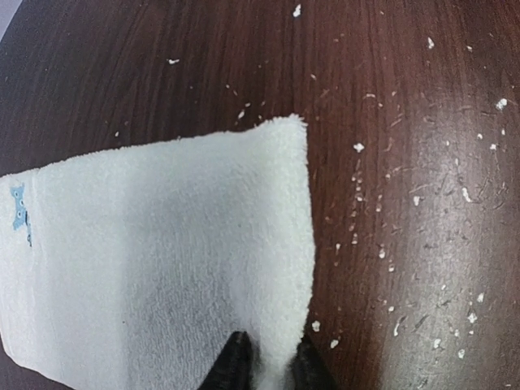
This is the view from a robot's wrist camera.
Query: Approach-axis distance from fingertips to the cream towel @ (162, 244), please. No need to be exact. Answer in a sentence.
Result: Only counting the approach direction, the cream towel @ (162, 244) is forward of the fingertip plane by 3cm.
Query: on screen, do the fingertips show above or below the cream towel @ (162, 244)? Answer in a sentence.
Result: In the frame, the fingertips are below the cream towel @ (162, 244).
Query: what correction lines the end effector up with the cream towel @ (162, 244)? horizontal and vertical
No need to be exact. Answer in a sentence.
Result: Aiming the tool tip at the cream towel @ (162, 244) without moving forward requires 5cm left and 2cm up.
